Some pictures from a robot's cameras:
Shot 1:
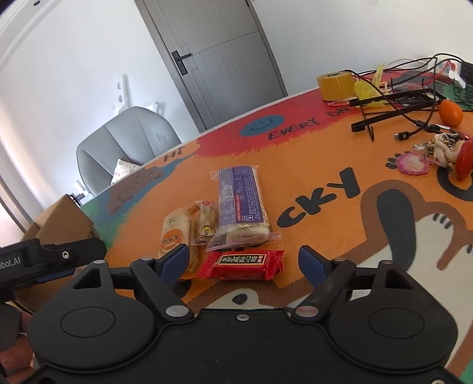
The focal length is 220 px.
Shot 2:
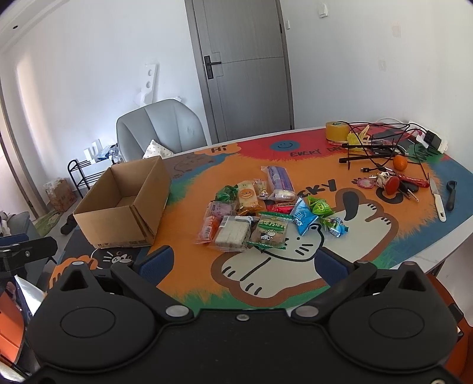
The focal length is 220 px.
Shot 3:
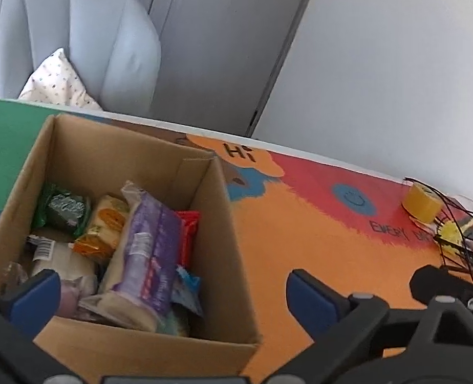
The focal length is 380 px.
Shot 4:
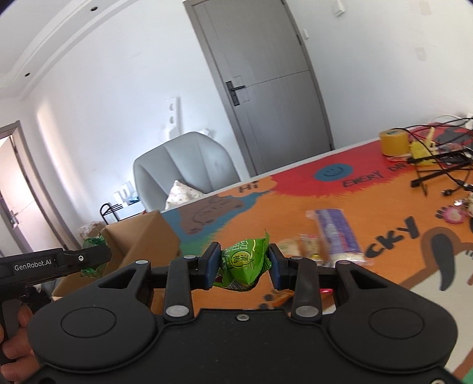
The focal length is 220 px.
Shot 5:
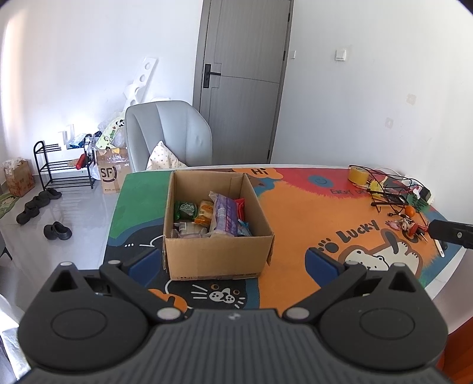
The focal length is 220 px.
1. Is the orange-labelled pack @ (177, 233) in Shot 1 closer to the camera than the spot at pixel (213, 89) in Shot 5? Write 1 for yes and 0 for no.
1
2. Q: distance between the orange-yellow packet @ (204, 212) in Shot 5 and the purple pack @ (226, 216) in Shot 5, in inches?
~2.5in
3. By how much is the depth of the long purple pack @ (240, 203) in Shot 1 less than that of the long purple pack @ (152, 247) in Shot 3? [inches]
1.8in
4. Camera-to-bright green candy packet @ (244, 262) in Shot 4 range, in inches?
~4.8in
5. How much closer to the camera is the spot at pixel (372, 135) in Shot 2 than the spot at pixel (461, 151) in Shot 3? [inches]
13.5in
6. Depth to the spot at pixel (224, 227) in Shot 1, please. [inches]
~7.6in
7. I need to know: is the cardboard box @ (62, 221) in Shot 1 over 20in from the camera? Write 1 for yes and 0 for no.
0
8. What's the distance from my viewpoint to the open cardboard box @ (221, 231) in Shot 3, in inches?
~11.5in
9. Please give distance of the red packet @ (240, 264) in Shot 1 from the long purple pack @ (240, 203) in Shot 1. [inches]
~2.4in
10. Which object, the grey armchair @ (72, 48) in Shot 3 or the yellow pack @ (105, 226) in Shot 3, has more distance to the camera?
the grey armchair
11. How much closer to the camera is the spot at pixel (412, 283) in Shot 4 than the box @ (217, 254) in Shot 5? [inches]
4.8in
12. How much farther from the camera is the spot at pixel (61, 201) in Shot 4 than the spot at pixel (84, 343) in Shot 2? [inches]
81.7in
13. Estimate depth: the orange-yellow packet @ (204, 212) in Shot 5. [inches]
~16.3in
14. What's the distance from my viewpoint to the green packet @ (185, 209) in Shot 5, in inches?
~17.3in
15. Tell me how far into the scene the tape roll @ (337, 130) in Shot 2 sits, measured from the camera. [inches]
~25.5in
